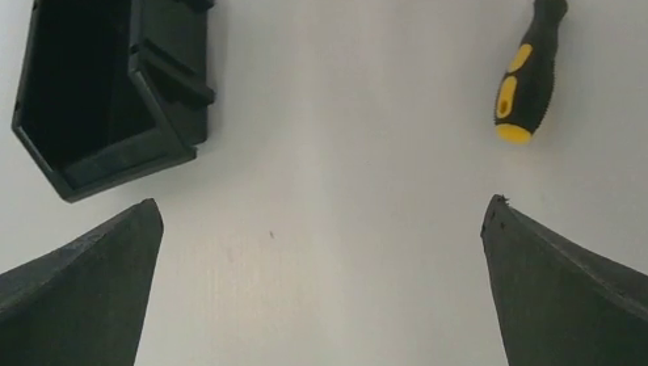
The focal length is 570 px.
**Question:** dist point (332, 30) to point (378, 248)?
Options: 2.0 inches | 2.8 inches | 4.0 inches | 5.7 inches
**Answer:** 5.7 inches

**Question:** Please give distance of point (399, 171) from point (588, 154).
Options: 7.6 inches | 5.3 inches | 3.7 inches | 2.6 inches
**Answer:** 3.7 inches

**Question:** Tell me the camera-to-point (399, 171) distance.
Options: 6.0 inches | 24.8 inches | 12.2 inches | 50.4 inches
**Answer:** 12.2 inches

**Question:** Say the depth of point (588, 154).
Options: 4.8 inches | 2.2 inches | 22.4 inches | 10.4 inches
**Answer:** 10.4 inches

